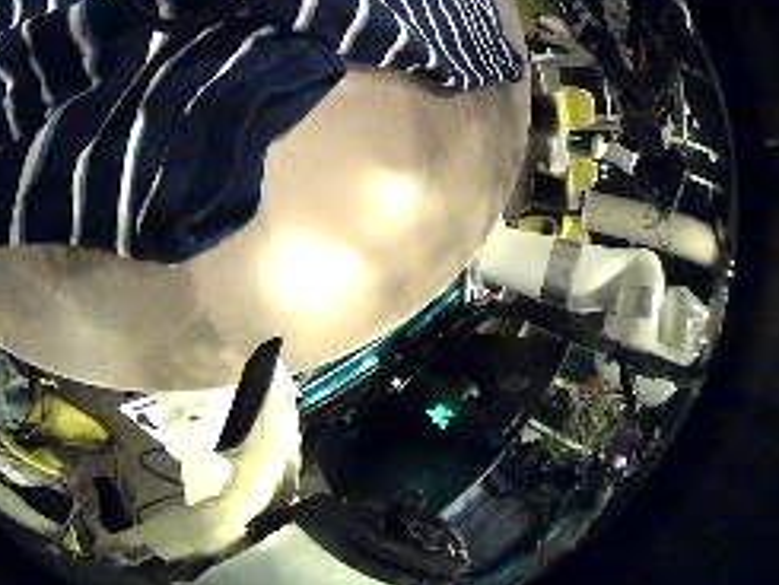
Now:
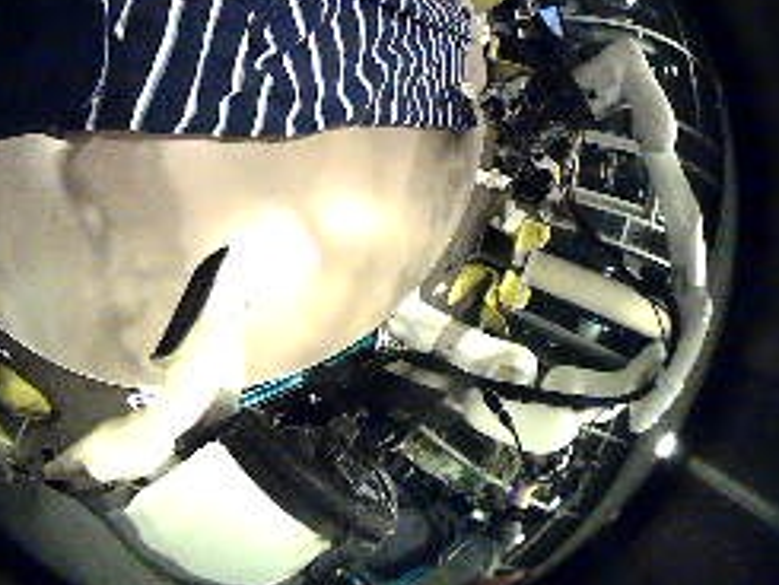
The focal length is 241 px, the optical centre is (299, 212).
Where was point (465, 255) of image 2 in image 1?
[520, 207]
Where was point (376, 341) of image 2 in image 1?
[465, 292]
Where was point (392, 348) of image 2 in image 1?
[484, 299]
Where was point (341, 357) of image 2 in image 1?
[425, 320]
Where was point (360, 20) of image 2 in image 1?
out of view
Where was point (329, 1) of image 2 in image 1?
out of view
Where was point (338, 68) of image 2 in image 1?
out of view
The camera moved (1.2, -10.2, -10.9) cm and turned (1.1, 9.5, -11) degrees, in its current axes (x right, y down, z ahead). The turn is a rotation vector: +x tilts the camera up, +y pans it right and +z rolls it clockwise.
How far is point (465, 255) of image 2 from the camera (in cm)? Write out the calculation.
In image 1: (520, 207)
Lens distortion: too large to triangulate
Depth ≈ 236.1 cm
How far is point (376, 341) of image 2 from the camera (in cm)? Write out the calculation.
In image 1: (465, 292)
Lens distortion: too large to triangulate
Depth ≈ 47.4 cm
